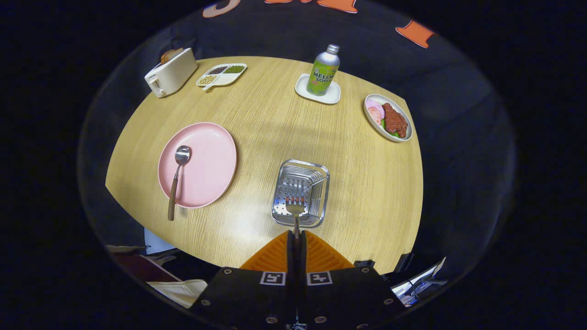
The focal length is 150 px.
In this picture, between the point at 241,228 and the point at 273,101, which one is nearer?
the point at 241,228

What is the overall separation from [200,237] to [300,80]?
1.829 ft

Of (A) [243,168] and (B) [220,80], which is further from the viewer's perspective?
(B) [220,80]

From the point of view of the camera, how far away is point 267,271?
7.3 cm

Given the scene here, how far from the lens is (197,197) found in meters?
0.259

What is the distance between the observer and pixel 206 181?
10.76 inches

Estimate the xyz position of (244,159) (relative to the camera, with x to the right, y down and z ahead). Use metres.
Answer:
(-0.112, -0.029, 0.305)

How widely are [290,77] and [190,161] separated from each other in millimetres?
419

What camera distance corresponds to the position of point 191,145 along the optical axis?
0.286 m

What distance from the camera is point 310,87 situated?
0.360 m

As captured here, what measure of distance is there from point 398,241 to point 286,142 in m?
0.428

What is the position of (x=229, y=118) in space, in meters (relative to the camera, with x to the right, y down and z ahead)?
(-0.171, -0.153, 0.328)

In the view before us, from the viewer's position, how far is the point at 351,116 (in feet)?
1.267

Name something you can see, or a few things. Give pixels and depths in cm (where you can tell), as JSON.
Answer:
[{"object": "wire cutlery holder", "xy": [321, 176]}, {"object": "white toaster", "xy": [170, 73]}, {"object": "fork", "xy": [295, 210]}, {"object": "pink plate", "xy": [208, 156], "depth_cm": 28.7}, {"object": "divided snack tray", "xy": [221, 75], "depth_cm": 35.0}, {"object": "soda bottle", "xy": [324, 70], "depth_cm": 27.7}]

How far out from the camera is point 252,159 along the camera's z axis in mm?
308

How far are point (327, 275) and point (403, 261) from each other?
44.3 cm

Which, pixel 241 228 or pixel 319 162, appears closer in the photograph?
pixel 241 228

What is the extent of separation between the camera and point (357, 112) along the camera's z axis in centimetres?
39.5
